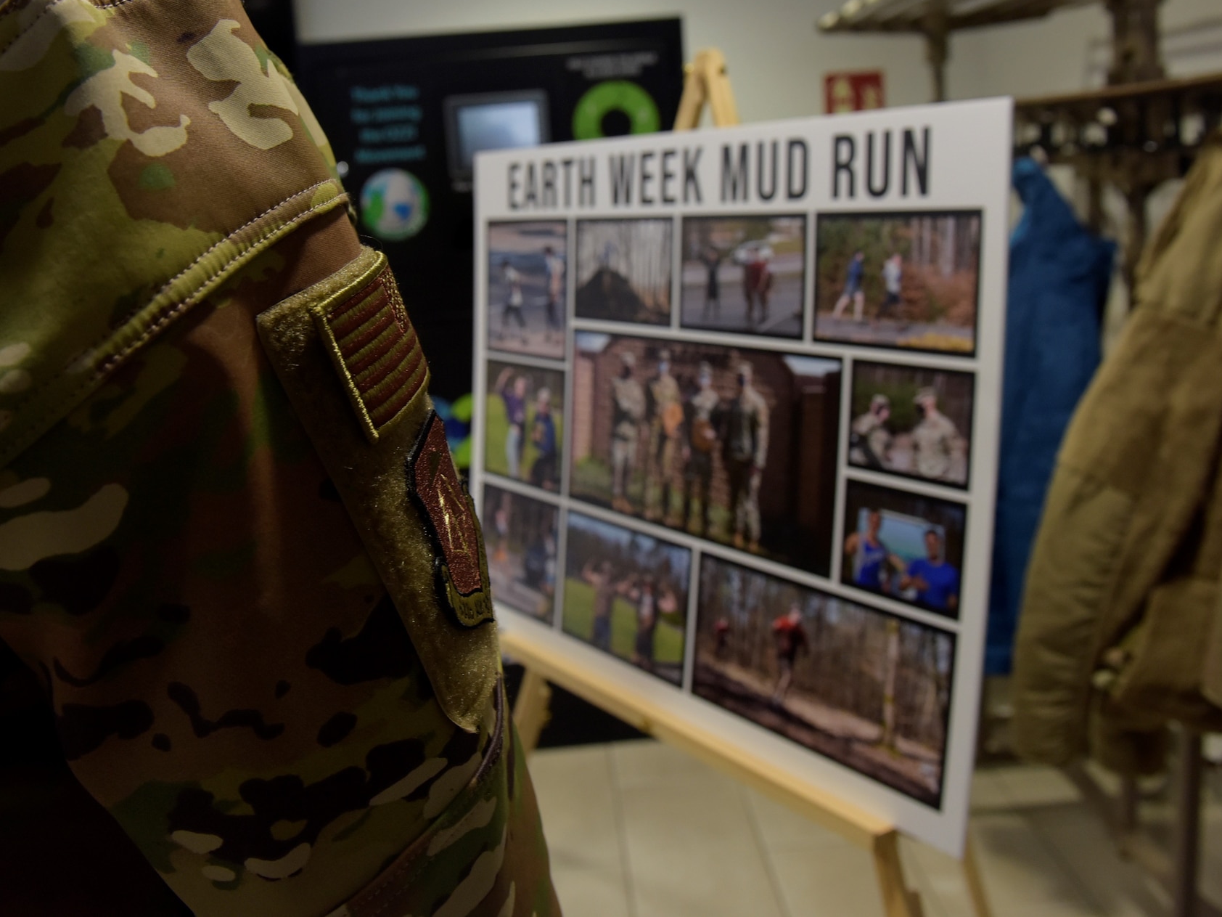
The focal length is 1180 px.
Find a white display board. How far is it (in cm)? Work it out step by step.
Location: (755, 430)
Edges: (685, 134), (842, 796)
Size in pixels = sqrt((842 - 685)^2 + (796 - 134)^2) = 680 px
Real size ≈ 61.9 cm
Distance = focal length * real size / size in pixels = 1180 * 61.9 / 680 = 107.4 cm
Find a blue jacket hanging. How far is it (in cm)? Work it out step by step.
Location: (1038, 380)
Edges: (998, 671), (1042, 170)
Size in pixels = sqrt((1042 - 998)^2 + (671 - 170)^2) = 503 px
Real size ≈ 60.5 cm
Distance = focal length * real size / size in pixels = 1180 * 60.5 / 503 = 141.9 cm
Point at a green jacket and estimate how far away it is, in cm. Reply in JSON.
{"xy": [1158, 467], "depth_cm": 114.9}
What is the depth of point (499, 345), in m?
1.349
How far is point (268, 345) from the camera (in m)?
0.515
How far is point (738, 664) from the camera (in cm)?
111.9
